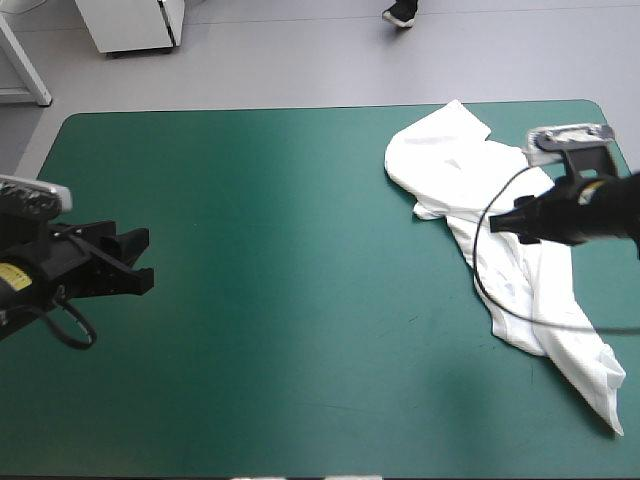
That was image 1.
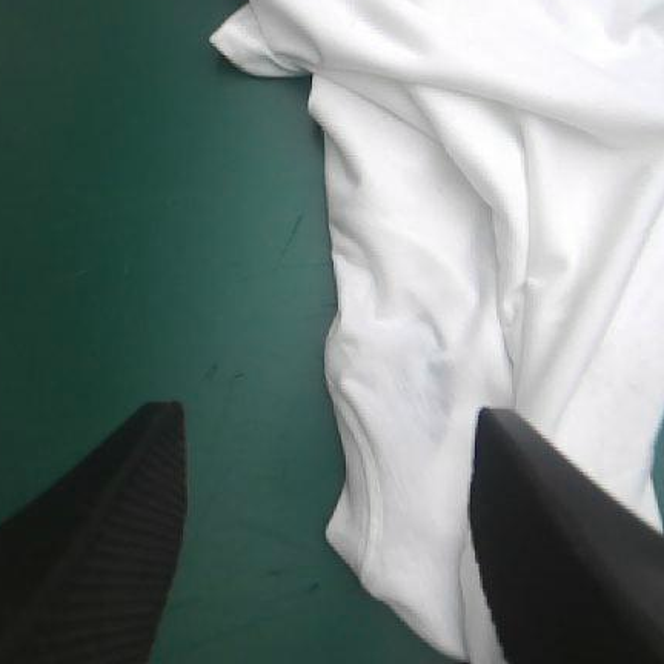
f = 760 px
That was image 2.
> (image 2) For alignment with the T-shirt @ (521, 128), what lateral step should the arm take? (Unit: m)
right: 0.095
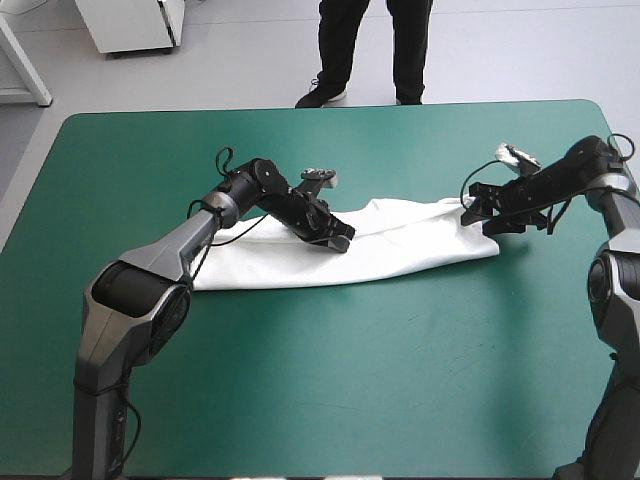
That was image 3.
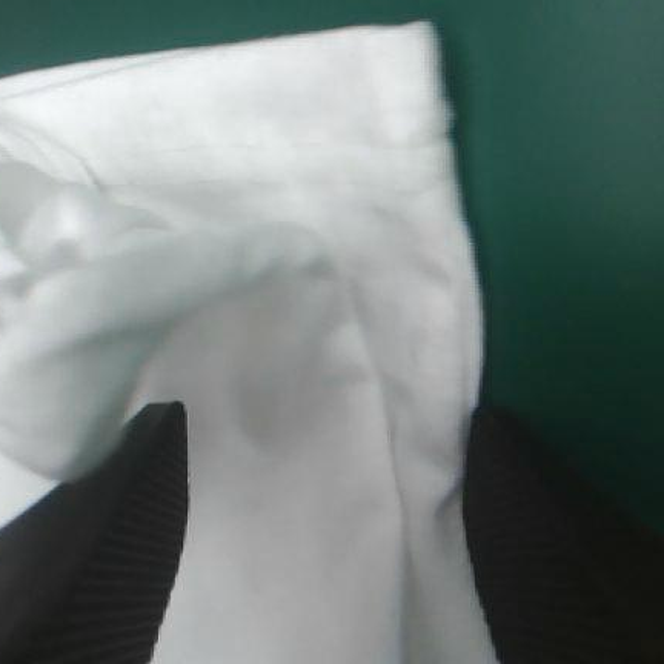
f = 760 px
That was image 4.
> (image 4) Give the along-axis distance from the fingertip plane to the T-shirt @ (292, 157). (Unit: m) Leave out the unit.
0.020
